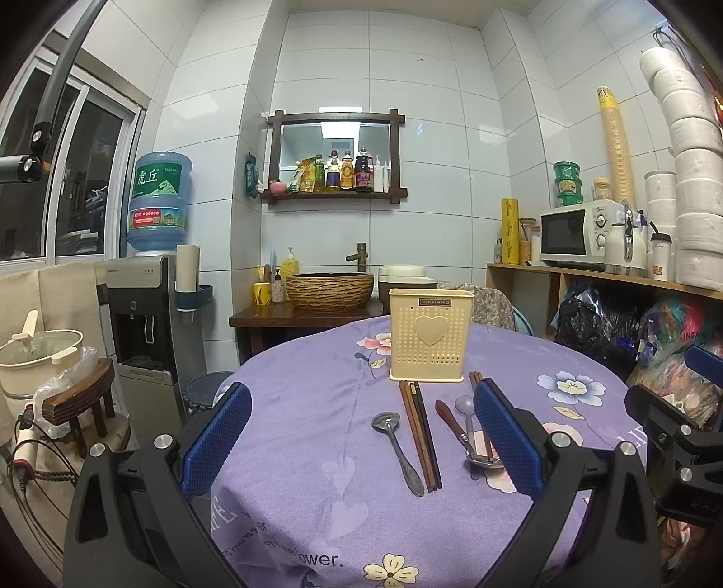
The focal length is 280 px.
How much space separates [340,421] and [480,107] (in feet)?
6.312

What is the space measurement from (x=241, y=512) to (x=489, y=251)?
1655mm

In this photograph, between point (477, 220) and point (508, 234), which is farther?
point (477, 220)

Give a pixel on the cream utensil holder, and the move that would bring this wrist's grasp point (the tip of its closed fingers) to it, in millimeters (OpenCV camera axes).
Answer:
[432, 334], offset (116, 15, 316)

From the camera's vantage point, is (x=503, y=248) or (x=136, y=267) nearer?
(x=136, y=267)

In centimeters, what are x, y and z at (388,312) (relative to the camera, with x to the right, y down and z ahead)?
(10.0, 3.1, 105.5)

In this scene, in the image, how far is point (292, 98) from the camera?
128.8 centimetres

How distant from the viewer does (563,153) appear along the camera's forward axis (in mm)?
1062

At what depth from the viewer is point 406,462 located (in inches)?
10.22

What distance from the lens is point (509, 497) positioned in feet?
0.620

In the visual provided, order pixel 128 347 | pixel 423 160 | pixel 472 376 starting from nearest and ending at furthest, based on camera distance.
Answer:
pixel 472 376 < pixel 128 347 < pixel 423 160

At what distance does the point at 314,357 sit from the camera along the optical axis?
1.910 ft

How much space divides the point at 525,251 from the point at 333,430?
1359mm

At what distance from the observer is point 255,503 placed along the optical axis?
0.630ft

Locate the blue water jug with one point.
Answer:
[159,201]

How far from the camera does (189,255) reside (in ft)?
2.661

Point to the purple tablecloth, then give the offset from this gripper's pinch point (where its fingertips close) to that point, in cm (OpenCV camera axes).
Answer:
[316, 519], offset (-3.9, 14.9, 5.1)

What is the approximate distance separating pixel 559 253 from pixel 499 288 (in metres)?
0.554

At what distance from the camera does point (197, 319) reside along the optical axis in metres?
1.015

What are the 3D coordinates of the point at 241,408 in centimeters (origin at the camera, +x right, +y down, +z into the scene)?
(-4.7, 4.1, 9.6)

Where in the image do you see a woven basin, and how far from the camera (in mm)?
(330,290), 1045 mm
